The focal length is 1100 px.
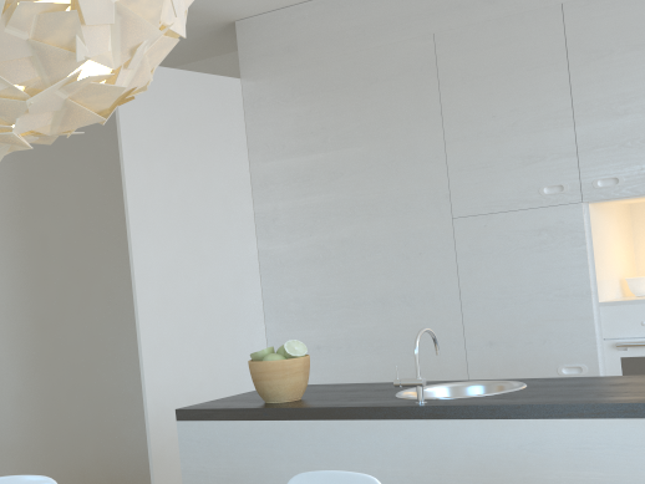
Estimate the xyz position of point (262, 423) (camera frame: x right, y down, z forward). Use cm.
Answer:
(-19, 58, 347)

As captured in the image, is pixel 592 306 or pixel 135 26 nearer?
pixel 135 26

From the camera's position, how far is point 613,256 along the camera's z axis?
4979mm

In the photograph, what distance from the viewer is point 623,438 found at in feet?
9.43

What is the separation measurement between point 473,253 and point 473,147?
0.48 m

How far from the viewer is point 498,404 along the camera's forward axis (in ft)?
10.0

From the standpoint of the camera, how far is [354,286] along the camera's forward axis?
212 inches

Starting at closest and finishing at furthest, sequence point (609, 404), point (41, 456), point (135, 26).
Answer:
point (135, 26), point (609, 404), point (41, 456)

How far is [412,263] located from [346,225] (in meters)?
0.40

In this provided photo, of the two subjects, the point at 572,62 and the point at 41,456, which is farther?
the point at 41,456

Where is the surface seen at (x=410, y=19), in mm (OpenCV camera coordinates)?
(402, -1031, 5172)

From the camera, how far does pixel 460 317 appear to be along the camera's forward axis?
508 centimetres

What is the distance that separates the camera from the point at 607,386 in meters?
3.25

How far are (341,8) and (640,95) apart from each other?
4.93 ft

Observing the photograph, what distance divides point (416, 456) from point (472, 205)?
2.04 meters

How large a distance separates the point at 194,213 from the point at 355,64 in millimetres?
1052

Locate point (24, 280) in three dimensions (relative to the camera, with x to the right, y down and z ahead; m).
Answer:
(-1.67, 0.22, 6.07)

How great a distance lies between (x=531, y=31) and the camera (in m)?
4.87

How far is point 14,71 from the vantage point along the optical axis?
4.89 ft

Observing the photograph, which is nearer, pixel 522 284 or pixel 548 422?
pixel 548 422

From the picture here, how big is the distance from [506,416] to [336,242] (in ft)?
8.08

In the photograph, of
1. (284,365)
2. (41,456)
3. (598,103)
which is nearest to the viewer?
(284,365)

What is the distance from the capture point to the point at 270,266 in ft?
18.5
